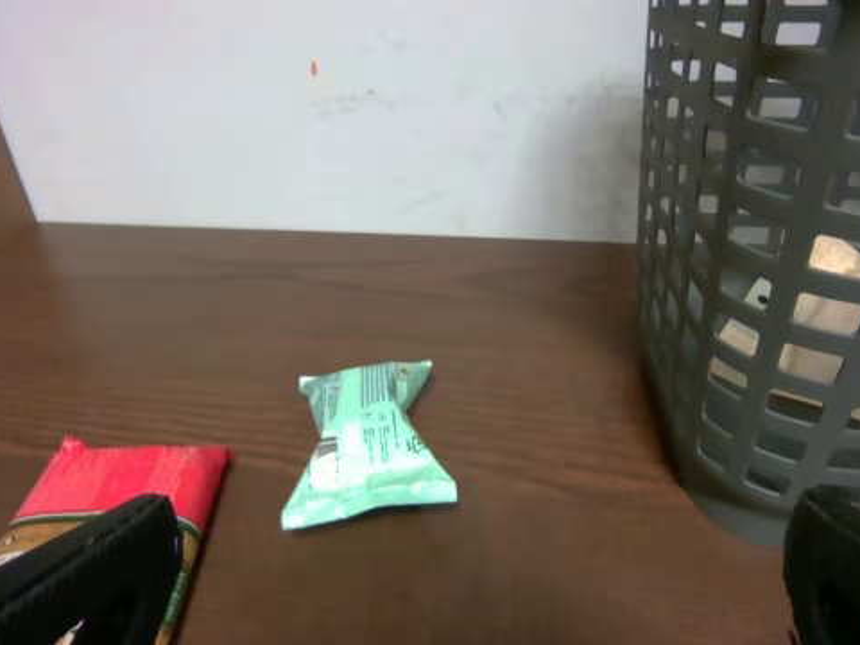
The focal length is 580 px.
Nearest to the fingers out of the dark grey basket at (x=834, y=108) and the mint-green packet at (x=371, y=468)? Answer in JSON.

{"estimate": "dark grey basket"}

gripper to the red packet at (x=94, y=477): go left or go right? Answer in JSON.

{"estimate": "left"}

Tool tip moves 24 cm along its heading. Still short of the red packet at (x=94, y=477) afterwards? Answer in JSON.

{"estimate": false}

